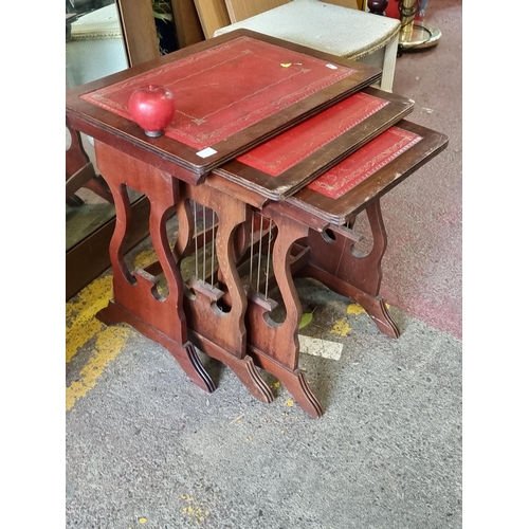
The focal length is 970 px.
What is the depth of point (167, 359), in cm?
178.4
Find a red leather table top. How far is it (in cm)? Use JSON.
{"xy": [219, 97], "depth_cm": 158.2}
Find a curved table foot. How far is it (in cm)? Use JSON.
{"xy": [164, 341], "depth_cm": 174.8}
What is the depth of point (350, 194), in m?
1.436
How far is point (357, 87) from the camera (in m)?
1.645
